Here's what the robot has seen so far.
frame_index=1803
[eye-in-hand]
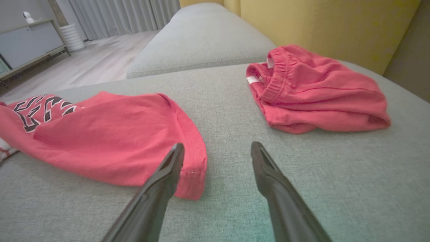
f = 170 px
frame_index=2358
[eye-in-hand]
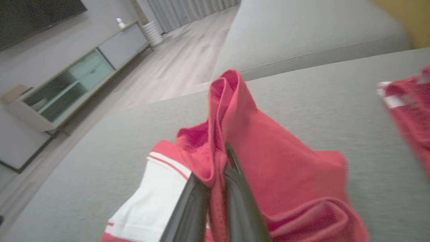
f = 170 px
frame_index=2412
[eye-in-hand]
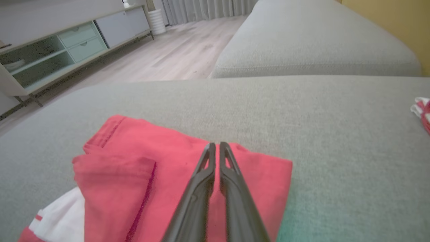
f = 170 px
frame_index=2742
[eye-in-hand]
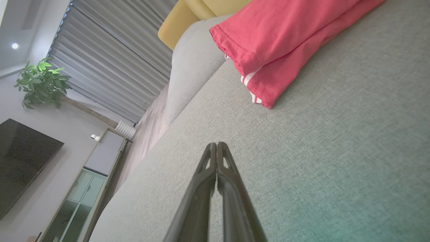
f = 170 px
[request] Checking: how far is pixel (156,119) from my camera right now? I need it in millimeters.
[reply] 2563 mm.
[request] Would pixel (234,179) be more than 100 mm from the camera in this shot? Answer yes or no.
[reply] No.
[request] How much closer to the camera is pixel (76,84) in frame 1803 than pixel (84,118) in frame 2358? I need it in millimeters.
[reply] 404 mm.
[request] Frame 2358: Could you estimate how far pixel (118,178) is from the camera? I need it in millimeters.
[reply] 309 mm.
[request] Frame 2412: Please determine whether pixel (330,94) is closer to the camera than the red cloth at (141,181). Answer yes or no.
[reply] No.
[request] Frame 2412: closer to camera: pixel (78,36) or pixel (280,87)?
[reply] Pixel (280,87).
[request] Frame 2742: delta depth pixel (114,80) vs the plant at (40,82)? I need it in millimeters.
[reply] 1007 mm.
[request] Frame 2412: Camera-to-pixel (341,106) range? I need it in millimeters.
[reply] 208 mm.
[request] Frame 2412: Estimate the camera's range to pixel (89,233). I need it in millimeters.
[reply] 114 mm.
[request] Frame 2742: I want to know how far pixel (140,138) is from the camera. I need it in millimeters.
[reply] 2730 mm.
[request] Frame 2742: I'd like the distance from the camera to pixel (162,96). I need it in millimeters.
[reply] 3291 mm.
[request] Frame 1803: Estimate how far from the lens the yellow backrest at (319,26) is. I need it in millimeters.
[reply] 431 mm.
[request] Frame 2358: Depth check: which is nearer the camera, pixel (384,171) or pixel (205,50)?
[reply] Pixel (384,171).
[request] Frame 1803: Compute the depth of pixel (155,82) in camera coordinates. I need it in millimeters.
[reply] 324 mm.
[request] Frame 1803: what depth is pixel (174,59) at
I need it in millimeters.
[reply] 535 mm.
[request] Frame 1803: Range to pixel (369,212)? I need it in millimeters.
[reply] 125 mm.
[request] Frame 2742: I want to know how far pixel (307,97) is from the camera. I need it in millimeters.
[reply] 160 mm.
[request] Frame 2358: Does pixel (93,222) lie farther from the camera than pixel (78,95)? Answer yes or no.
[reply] No.
